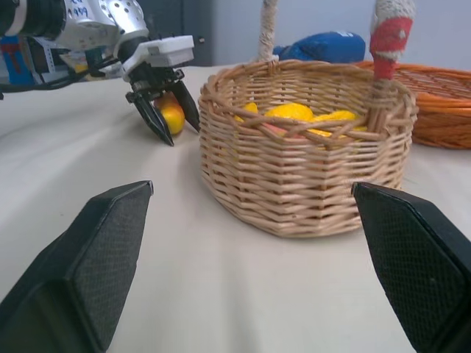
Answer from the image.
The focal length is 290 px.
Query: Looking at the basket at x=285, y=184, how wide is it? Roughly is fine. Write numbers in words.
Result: Seventeen centimetres.
